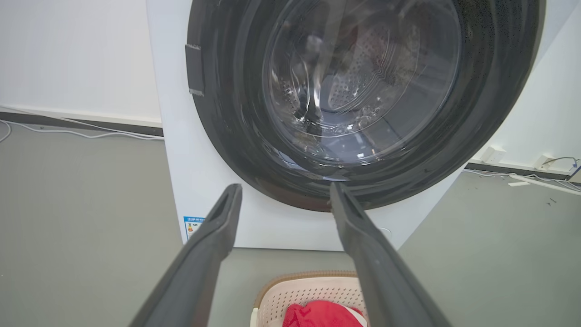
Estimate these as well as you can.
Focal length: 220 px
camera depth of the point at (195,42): 10.6 in
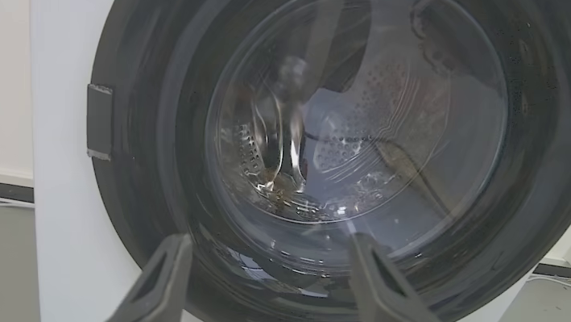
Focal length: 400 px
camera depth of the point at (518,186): 15.9 in
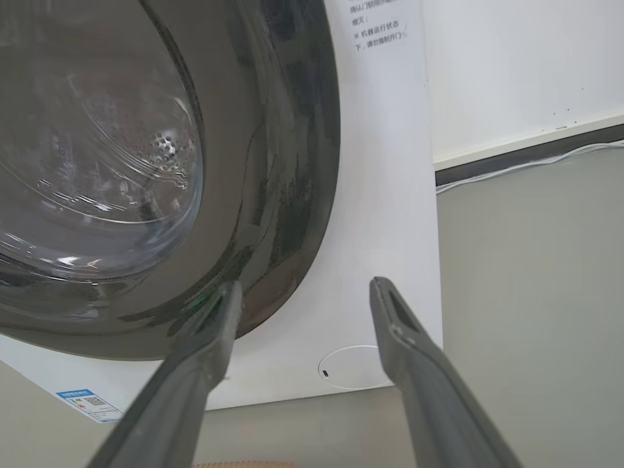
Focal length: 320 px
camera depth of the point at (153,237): 10.7 in
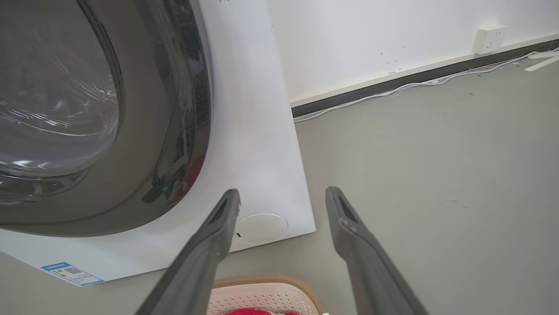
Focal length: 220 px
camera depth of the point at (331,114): 30.4 in
